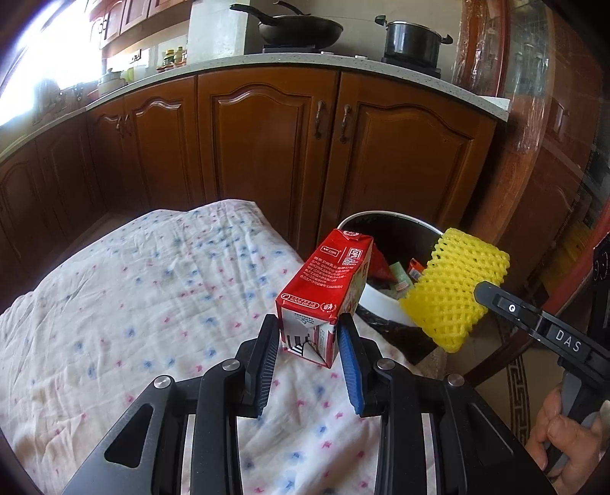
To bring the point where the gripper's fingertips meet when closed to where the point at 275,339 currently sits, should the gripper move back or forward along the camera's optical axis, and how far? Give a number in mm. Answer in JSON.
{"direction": "back", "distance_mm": 25}

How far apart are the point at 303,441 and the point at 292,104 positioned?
2.161 feet

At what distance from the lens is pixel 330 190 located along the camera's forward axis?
0.654m

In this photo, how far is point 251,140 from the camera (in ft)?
2.046

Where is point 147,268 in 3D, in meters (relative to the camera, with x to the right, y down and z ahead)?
(-0.217, 0.019, 0.273)

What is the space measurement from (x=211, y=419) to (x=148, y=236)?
14.04 inches

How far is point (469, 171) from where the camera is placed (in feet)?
1.608

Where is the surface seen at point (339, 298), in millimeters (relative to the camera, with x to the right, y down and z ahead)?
(15, 21, 111)

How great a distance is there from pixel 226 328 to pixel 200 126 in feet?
2.236

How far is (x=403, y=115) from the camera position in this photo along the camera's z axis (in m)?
0.469

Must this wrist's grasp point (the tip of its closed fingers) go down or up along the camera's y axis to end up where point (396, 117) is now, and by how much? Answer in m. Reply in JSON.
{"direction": "up", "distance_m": 0.362}

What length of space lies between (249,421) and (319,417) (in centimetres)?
5.8

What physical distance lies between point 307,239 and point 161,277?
1.835 feet

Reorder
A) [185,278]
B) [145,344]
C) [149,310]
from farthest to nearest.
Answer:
[185,278], [149,310], [145,344]

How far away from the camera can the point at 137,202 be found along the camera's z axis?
95.0 centimetres

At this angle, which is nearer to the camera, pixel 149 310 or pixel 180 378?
pixel 180 378

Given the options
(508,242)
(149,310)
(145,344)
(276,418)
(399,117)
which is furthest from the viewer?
(508,242)

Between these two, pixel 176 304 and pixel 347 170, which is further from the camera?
pixel 347 170

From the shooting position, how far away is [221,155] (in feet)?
2.232

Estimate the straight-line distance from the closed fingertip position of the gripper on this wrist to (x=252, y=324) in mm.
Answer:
123

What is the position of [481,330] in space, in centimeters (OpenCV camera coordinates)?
(73.2, 32.1, 77.1)

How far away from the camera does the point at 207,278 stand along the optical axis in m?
0.275

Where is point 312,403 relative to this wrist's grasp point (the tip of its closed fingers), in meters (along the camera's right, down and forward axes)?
(0.005, 0.093, 0.045)

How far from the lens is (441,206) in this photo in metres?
0.578

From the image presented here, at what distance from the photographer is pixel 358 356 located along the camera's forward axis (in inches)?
3.24

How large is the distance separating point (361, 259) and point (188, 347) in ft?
0.609

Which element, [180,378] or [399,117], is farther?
[399,117]
